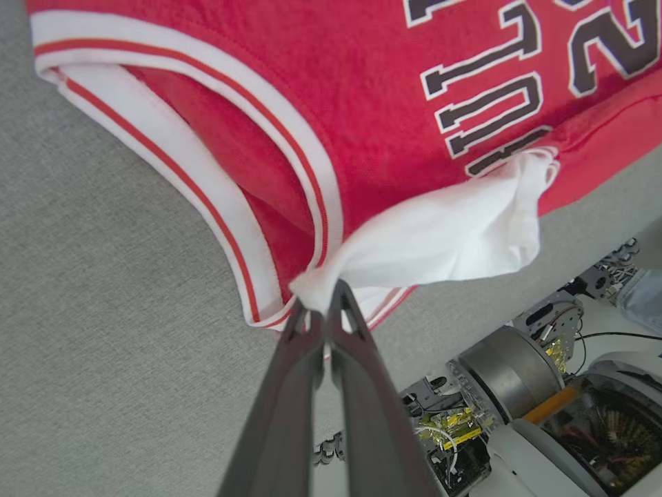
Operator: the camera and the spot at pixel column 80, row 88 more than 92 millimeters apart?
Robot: Yep.
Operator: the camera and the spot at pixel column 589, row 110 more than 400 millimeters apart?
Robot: Nope.
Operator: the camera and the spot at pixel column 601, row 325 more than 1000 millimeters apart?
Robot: Nope.
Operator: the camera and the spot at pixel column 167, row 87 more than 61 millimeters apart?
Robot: Yep.
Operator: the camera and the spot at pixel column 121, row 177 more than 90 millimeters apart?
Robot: Yep.
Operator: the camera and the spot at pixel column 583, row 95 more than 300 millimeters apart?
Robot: Nope.
